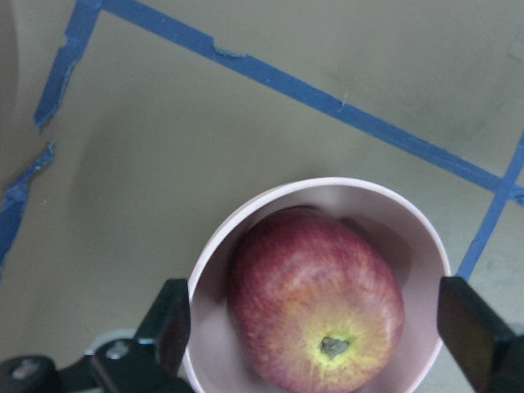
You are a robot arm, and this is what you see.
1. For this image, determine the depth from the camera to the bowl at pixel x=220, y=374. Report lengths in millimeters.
186 millimeters
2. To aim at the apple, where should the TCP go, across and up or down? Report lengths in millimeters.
Right: 1 millimeter; down: 5 millimeters
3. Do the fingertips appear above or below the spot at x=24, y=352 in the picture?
Above
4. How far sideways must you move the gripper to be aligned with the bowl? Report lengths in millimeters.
Left: 40 millimeters
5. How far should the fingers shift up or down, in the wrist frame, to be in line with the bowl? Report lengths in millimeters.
Down: 48 millimeters
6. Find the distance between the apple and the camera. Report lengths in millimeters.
162 millimeters
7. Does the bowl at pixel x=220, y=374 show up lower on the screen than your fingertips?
Yes
